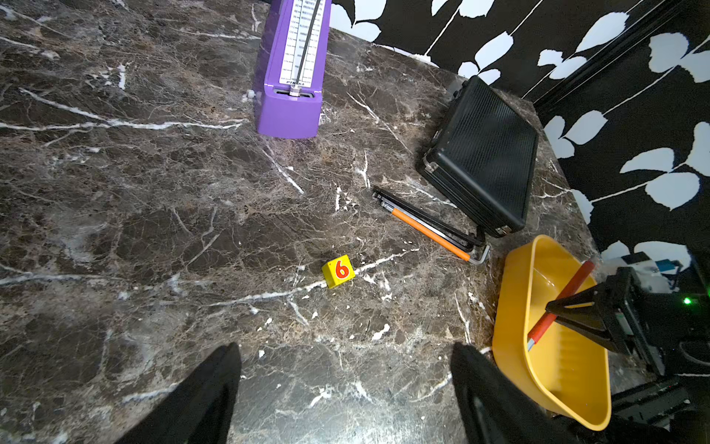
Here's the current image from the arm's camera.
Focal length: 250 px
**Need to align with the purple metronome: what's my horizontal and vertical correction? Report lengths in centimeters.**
6.3 cm left, then 12.8 cm up

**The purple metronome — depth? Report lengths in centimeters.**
28.1 cm

